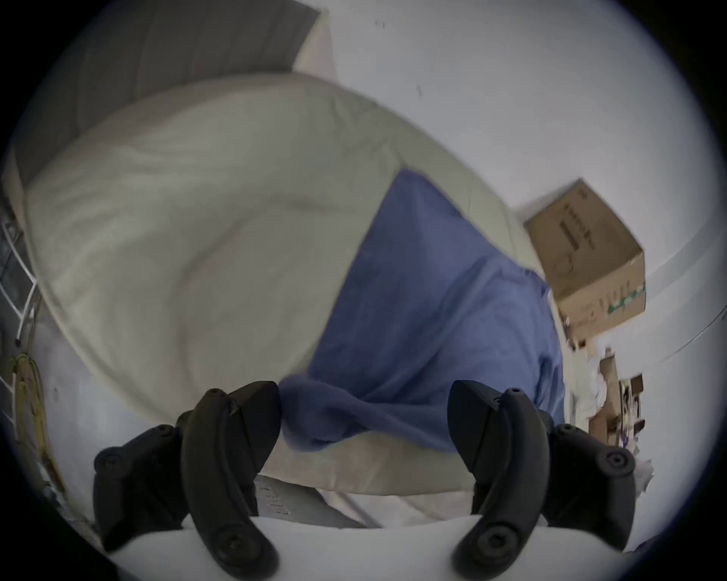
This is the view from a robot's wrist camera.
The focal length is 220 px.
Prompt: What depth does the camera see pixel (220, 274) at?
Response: 14.0 centimetres

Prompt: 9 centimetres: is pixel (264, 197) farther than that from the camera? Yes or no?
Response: yes

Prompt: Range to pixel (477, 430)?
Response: 6.9 centimetres

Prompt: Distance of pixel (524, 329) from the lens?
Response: 32.9 centimetres

